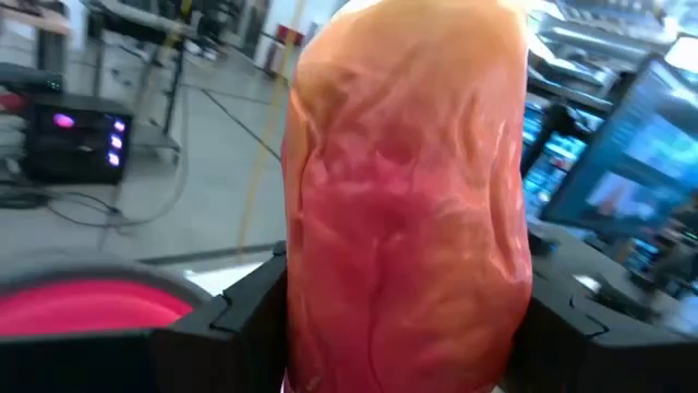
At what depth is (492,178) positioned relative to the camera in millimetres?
68

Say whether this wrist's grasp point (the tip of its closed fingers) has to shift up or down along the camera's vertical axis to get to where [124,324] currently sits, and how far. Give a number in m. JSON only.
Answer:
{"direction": "down", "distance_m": 0.087}

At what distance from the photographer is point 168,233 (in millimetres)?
2060

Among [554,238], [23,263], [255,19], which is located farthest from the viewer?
[255,19]

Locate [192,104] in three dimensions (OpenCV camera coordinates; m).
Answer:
(-1.975, -1.187, 4.354)

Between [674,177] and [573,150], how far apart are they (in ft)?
1.41

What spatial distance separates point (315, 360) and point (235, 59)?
6.63 metres

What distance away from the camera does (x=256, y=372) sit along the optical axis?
72 mm

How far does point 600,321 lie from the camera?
6.3cm

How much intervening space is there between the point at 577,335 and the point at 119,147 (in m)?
2.62

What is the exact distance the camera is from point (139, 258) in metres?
1.79

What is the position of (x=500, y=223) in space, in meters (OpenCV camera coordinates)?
(0.029, 0.005, 0.069)

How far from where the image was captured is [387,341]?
0.07m

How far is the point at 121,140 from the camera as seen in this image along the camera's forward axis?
217.6 cm

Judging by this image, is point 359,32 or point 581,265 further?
point 581,265

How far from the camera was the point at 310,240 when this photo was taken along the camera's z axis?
71 millimetres

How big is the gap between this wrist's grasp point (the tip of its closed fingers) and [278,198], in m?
2.99

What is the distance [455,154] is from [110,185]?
8.839ft

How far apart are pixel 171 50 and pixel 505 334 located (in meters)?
3.15

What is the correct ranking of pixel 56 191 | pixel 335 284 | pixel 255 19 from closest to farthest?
pixel 335 284, pixel 56 191, pixel 255 19

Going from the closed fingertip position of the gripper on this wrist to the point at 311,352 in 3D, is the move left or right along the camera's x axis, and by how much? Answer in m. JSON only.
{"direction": "left", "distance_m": 0.018}

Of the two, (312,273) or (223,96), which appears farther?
(223,96)

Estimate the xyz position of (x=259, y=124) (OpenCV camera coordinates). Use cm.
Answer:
(-120.5, -97.4, 457.9)

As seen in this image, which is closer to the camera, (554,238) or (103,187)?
(554,238)

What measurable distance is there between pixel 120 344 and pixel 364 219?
42 millimetres

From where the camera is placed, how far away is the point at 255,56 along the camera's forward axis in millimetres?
5983

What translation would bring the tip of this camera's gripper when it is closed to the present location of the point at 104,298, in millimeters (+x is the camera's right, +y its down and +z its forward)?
(-220, 64, 187)
